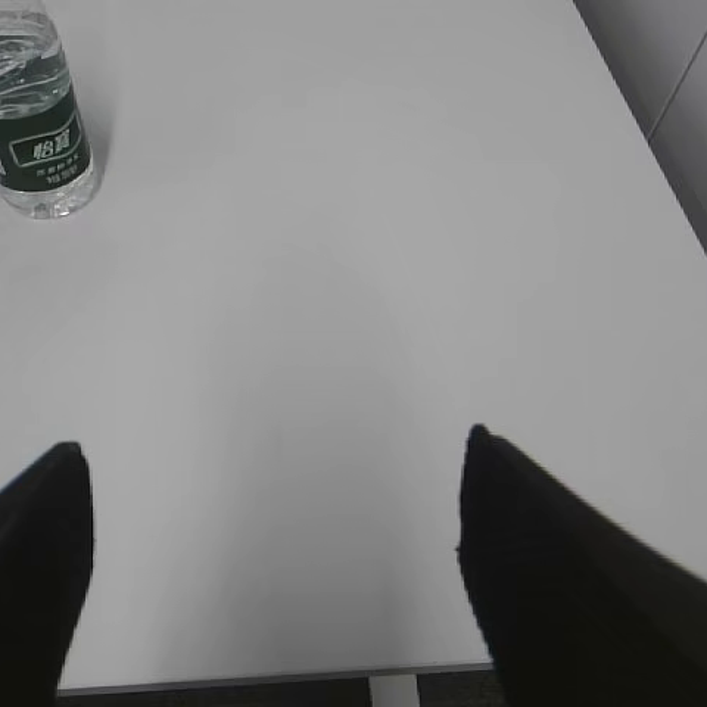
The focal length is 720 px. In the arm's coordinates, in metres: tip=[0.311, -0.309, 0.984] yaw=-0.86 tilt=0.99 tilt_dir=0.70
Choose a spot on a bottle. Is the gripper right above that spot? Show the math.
Bottle: at (2, 47)
Where the gripper would land: (262, 667)
Gap right in the image ~ -0.129 m
Gap up in the image ~ 0.271 m
Image right, in the arm's axes = (cos(yaw), sin(yaw)) = (cos(-0.86), sin(-0.86)) = (0.652, -0.758)
Image up, in the arm's axes = (-sin(yaw), cos(yaw)) = (0.758, 0.652)
Move = gap right * image right + gap up * image up = -0.129 * (0.652, -0.758) + 0.271 * (0.758, 0.652) = (0.121, 0.274) m
Target = tip + move = (0.311, -0.309) + (0.121, 0.274) = (0.432, -0.035) m
Distance to move = sqrt(0.121**2 + 0.274**2) = 0.300 m
Lined up (within 0.02 m)? 0.300 >= 0.02, so no
